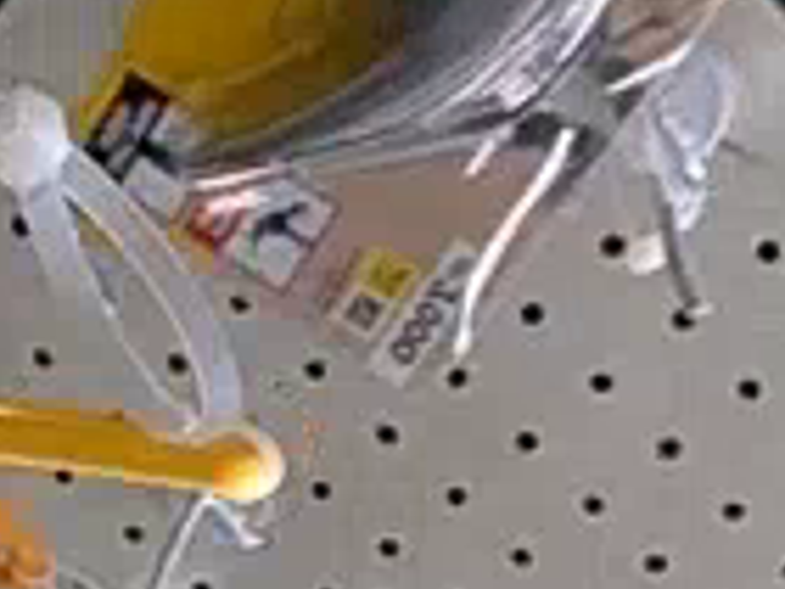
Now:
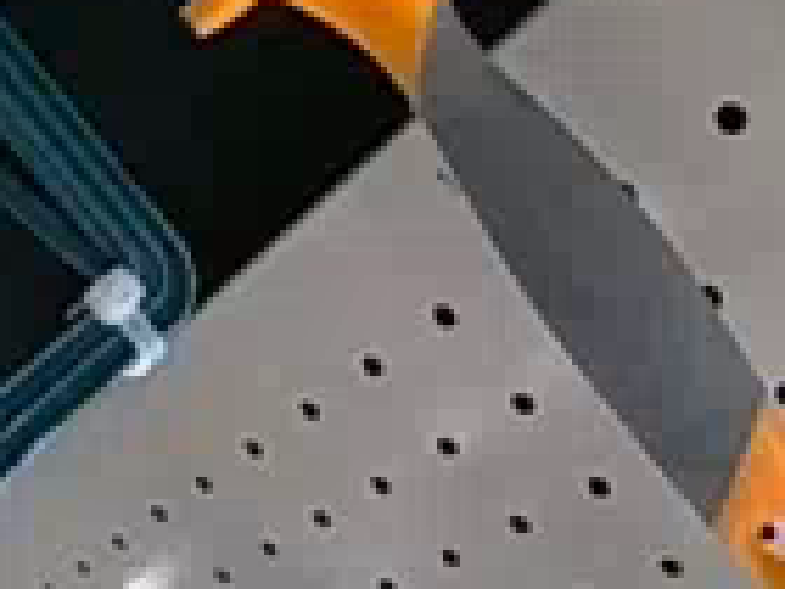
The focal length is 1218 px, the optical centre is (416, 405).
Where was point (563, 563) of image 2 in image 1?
out of view
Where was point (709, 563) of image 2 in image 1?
out of view
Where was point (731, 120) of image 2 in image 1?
out of view
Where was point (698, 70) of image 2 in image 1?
out of view
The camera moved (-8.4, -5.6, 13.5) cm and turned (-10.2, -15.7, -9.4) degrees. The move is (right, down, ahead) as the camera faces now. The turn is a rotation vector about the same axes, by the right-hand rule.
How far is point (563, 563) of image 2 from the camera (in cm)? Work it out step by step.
Match in image 1: out of view, so can't triangulate
Depth ≈ 33.4 cm
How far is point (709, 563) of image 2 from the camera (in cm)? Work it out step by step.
Match in image 1: out of view, so can't triangulate
Depth ≈ 31.3 cm
